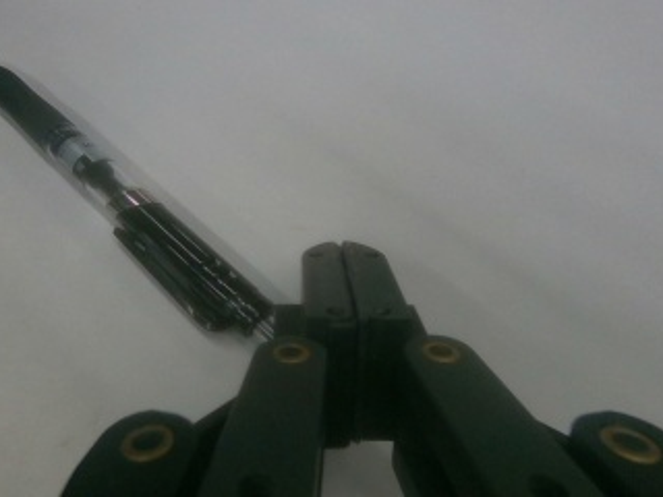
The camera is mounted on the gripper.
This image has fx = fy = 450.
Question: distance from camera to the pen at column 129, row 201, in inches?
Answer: The pen at column 129, row 201 lies at roughly 4.9 inches from the camera.

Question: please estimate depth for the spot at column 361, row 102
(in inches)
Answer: Along the camera's viewing axis, the spot at column 361, row 102 is 5.8 inches out.

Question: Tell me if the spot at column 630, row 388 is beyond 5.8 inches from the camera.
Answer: No.

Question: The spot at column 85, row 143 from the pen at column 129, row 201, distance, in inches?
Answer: The real-world distance between the spot at column 85, row 143 and the pen at column 129, row 201 is approximately 1.1 inches.

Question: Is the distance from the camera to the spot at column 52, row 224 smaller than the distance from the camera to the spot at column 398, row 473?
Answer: No.

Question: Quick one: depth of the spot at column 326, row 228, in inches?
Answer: Looking through the camera, the spot at column 326, row 228 is about 5.1 inches away.

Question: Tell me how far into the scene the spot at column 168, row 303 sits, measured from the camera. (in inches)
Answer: In this image, the depth of the spot at column 168, row 303 is roughly 4.7 inches.

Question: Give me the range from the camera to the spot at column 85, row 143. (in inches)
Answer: From the viewpoint of this photo, the spot at column 85, row 143 is 5.3 inches away.

